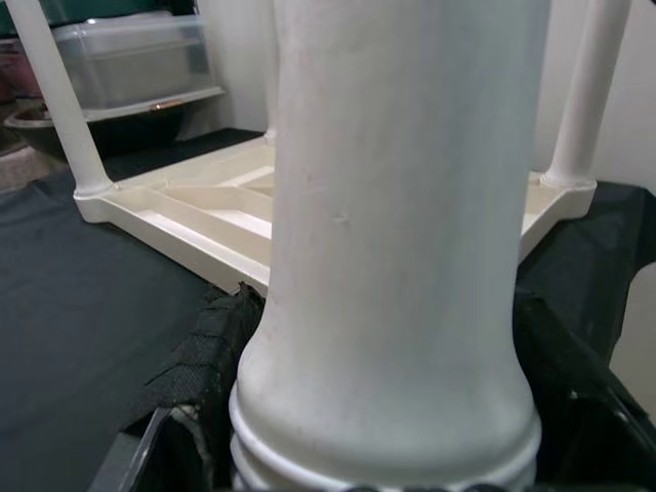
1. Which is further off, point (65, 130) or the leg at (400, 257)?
point (65, 130)
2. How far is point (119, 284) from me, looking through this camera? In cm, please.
41.8
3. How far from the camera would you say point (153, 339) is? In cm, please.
33.6
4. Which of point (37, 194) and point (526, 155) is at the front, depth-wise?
point (526, 155)
